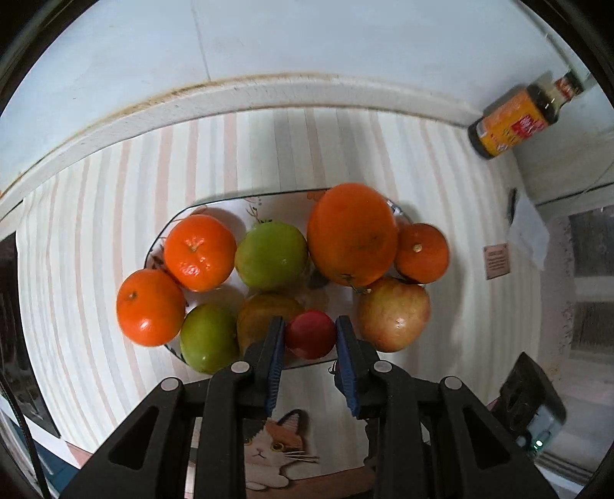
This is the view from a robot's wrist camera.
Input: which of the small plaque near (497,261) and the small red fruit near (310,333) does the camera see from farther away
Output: the small plaque
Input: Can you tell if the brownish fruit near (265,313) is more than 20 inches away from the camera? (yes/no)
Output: no
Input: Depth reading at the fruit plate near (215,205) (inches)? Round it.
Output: ~8 inches
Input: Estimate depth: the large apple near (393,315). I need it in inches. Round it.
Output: ~6 inches
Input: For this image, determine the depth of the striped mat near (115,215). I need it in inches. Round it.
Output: ~8 inches
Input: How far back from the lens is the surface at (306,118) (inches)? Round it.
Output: ~10 inches
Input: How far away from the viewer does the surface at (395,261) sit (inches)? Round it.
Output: ~7 inches
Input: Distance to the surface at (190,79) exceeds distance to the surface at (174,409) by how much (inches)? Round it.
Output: ~5 inches
